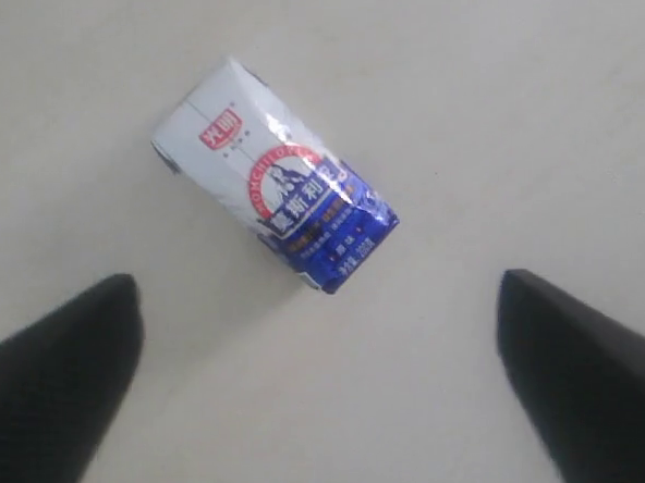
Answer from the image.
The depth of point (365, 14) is 0.261 metres.
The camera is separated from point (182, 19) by 0.252 metres.
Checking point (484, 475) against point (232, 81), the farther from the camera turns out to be point (484, 475).
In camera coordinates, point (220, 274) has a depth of 0.261 metres.
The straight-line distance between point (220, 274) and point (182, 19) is 0.124 metres.
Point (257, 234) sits 0.230 metres from the camera.
